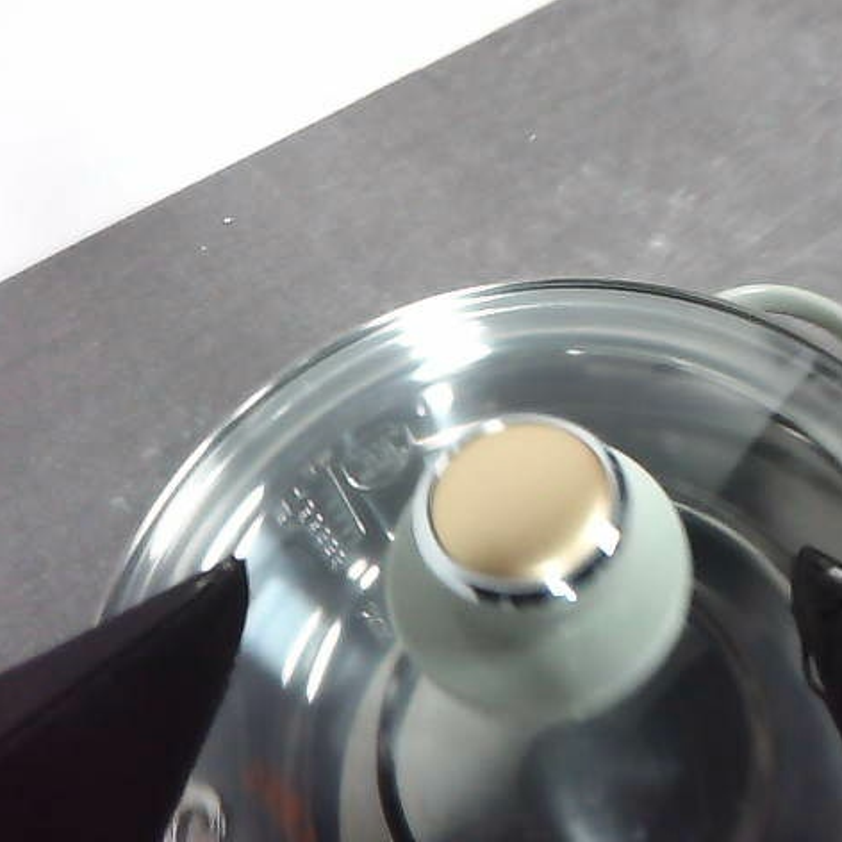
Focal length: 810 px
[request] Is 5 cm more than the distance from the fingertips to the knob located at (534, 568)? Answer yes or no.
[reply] yes
